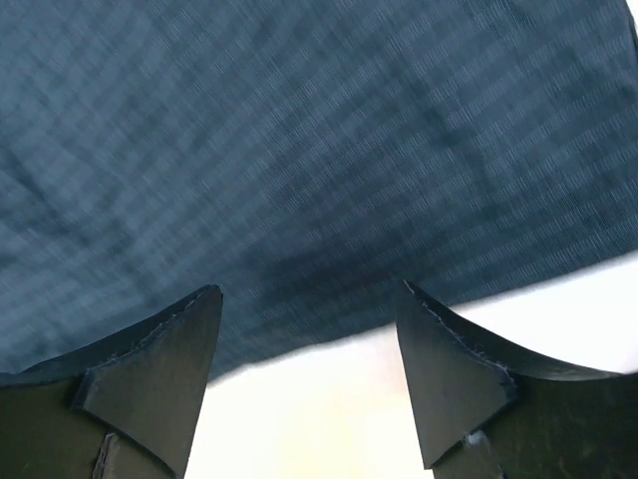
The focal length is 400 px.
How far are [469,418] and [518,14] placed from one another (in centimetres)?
14.6

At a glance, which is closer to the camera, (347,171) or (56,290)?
(347,171)

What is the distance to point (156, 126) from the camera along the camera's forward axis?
0.635 ft

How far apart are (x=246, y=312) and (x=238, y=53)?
12.3 cm

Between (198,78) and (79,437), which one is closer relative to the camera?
(79,437)

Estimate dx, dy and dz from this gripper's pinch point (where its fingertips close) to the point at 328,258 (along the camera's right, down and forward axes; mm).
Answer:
(9, -12, 35)

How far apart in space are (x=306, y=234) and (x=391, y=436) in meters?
0.113

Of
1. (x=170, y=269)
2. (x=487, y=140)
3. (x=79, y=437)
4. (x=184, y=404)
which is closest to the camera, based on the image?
(x=79, y=437)

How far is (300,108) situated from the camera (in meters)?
0.175

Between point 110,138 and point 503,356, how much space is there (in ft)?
0.671

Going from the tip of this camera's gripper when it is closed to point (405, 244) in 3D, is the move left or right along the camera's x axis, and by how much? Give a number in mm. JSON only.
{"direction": "right", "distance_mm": 43}

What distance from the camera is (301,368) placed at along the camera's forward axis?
0.670 feet

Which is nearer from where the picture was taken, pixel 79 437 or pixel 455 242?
pixel 79 437

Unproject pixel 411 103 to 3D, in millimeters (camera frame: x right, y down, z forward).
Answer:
(38, -58, 165)

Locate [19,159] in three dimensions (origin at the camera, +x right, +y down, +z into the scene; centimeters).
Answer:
(-16.4, -4.5, 21.2)

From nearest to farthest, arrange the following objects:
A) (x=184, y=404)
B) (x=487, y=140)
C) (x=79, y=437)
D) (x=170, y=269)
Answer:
(x=79, y=437)
(x=184, y=404)
(x=487, y=140)
(x=170, y=269)

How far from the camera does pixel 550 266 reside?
0.164 metres

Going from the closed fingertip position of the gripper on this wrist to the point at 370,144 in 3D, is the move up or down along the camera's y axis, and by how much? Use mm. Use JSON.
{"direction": "up", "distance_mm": 62}

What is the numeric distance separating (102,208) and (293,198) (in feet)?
0.353

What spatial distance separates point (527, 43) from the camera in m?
0.149

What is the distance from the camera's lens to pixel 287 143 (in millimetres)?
180

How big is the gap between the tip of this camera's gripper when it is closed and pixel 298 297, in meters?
0.043

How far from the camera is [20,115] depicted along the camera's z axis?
0.693ft

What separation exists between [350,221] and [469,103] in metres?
0.069

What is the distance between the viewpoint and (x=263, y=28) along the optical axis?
0.172 m

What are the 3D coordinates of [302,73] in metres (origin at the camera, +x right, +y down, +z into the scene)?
(-0.008, -0.074, 0.172)

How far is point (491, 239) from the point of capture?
0.166 metres
